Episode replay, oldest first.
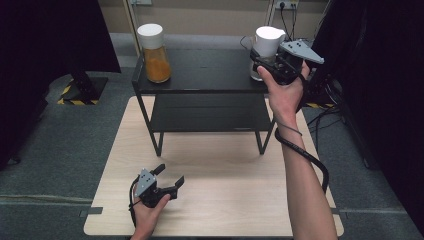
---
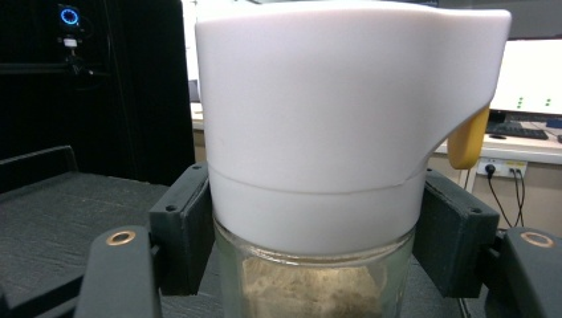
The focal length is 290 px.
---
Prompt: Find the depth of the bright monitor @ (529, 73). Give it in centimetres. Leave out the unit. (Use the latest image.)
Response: 138.7

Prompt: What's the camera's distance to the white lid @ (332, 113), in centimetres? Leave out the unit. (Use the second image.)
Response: 4.9

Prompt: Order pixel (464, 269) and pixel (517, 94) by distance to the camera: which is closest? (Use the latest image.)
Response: pixel (464, 269)

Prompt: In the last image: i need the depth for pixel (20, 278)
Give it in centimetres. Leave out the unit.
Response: 16.8

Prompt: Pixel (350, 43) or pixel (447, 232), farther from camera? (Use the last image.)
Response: pixel (447, 232)

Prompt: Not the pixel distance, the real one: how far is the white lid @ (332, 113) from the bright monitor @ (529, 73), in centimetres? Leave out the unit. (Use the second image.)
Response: 184.0

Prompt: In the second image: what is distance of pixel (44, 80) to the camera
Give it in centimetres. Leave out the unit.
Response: 114.5

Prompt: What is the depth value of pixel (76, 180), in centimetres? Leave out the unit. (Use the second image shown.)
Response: 30.4

